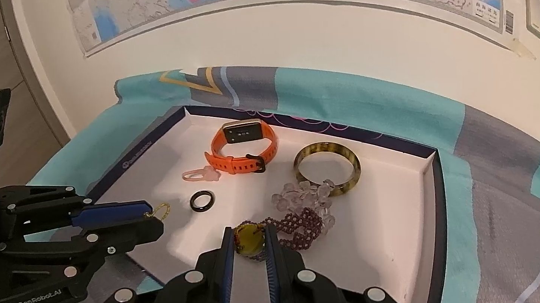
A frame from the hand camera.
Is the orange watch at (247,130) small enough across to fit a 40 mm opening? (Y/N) N.
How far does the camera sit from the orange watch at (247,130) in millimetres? 238 mm.
